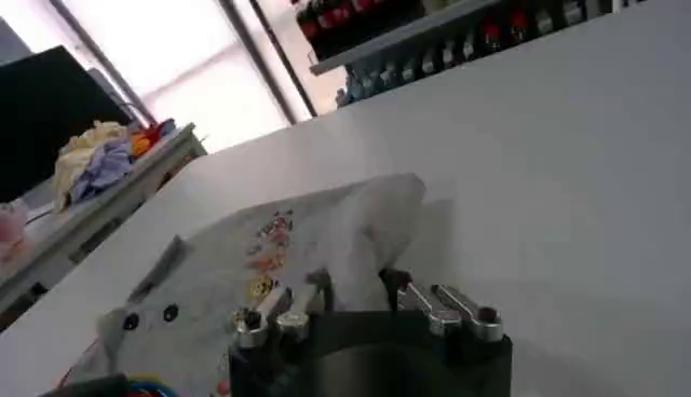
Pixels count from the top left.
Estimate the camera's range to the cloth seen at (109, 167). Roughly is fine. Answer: It's roughly 105 cm from the lens.
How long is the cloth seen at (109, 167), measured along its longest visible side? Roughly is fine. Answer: Probably 19 cm.
